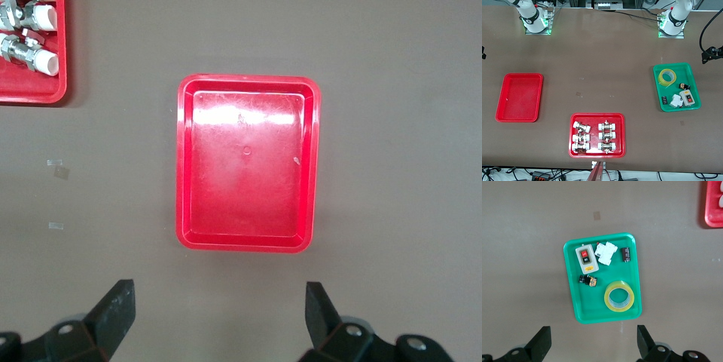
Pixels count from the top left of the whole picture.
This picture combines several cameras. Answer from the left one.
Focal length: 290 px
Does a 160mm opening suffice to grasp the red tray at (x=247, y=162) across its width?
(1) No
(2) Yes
1
